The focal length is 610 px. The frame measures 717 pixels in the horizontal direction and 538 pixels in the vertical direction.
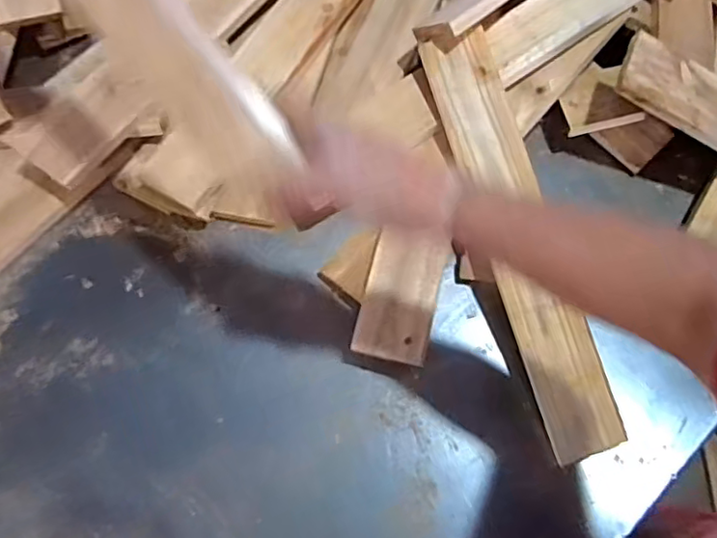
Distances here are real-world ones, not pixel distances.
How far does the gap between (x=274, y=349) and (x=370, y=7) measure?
18.63 inches

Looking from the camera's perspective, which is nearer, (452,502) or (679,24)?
(452,502)

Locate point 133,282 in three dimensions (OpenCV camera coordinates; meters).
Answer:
(-0.259, 0.012, 0.771)

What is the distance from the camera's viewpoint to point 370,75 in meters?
0.80

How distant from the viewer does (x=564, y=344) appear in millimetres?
656

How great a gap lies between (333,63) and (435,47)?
6.97 inches

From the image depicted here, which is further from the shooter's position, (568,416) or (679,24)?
(679,24)

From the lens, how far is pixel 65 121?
76.0cm

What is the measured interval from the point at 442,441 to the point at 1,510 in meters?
0.45

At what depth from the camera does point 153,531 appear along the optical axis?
0.67 m

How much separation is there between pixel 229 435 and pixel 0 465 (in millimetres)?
233

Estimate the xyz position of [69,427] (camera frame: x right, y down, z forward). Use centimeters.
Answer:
(-29.8, 16.4, 71.1)

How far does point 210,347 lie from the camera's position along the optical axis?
2.409ft

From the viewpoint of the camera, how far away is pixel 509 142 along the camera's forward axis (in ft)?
2.25

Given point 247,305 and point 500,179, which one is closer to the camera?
point 500,179

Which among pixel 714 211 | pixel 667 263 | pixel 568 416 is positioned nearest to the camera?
pixel 667 263

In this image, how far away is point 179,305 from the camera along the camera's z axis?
0.76 meters

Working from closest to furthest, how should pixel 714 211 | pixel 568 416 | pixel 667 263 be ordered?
pixel 667 263 < pixel 568 416 < pixel 714 211

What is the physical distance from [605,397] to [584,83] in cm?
40.8

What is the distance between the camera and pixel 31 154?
754mm

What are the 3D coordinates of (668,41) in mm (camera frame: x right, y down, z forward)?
(410, -301, 738)

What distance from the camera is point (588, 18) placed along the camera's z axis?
72.1 centimetres

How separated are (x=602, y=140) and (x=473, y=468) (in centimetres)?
45.7
